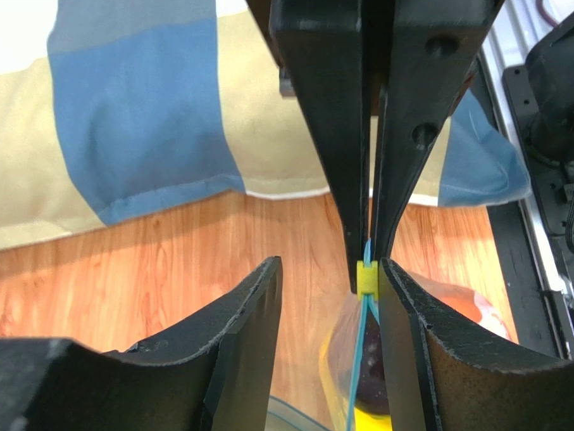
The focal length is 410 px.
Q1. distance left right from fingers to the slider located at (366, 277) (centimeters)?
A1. Right 1.5 centimeters.

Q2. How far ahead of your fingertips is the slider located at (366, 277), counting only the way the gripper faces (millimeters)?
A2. 10 millimeters.

